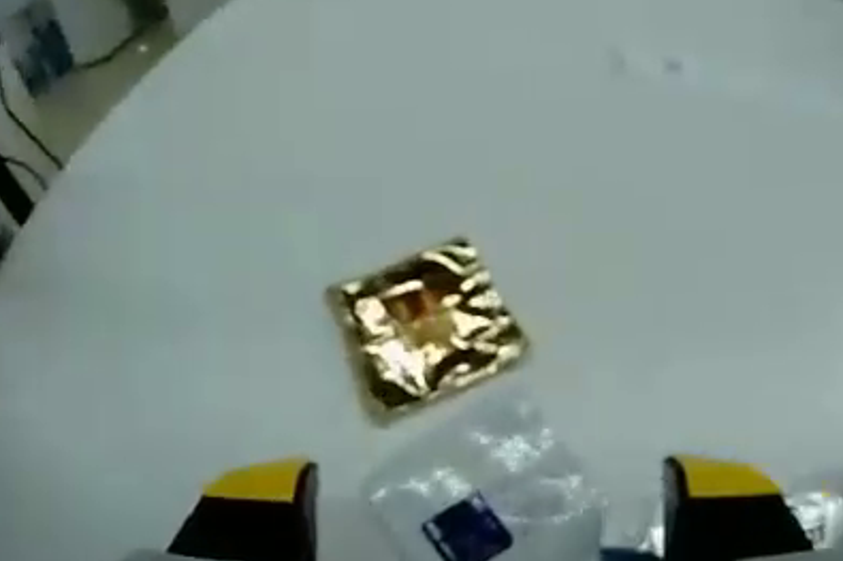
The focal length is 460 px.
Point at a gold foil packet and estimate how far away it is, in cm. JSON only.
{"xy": [427, 327], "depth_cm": 17.3}
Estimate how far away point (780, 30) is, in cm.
40.6
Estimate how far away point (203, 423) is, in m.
0.144
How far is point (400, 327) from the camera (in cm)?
17.3
